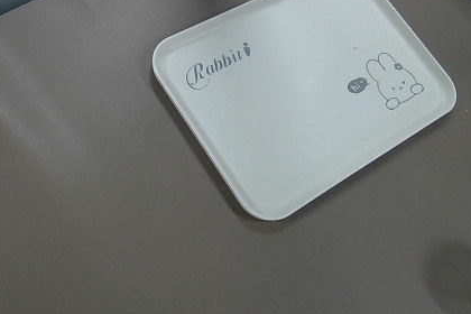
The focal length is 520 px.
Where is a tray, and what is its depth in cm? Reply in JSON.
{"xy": [299, 84], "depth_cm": 56.8}
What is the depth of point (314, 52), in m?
0.59
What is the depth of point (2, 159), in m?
0.47
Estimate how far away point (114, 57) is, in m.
0.53
